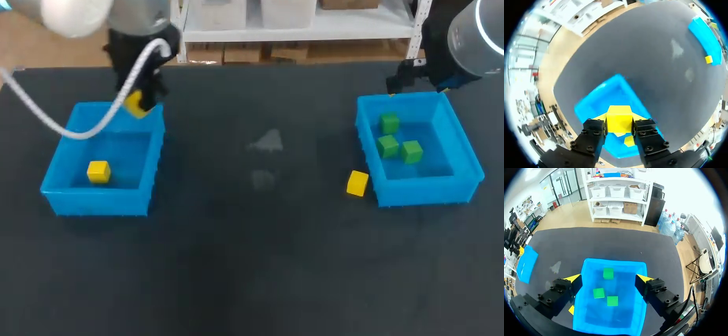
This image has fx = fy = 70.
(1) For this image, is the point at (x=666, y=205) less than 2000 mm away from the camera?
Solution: Yes.
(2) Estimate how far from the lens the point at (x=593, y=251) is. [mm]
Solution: 294 mm.
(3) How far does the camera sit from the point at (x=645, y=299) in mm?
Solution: 71 mm.
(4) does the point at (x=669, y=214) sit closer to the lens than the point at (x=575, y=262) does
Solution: No.
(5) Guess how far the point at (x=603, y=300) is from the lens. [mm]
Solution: 187 mm.
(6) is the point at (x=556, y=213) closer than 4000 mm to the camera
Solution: Yes.
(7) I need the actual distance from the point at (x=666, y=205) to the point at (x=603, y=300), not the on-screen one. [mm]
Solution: 1901 mm.
